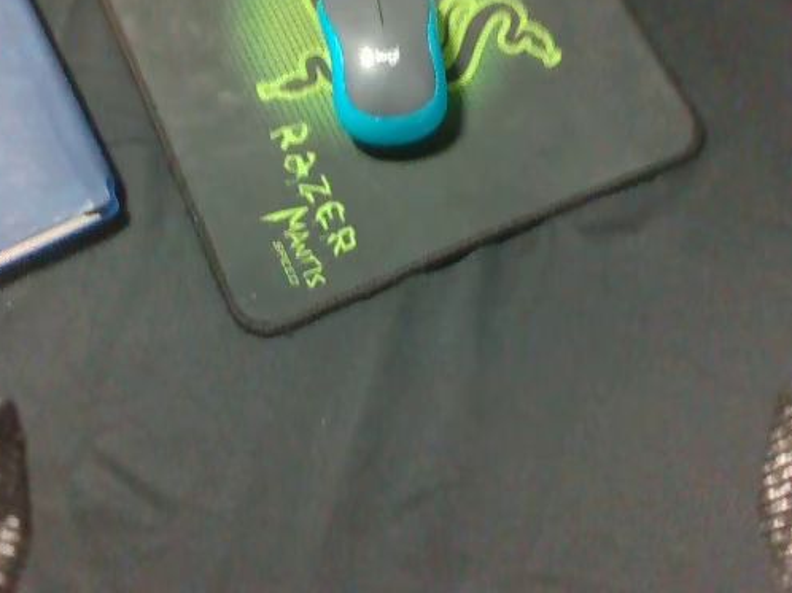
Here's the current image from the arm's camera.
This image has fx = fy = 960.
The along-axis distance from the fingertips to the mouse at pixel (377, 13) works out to 0.363 m.
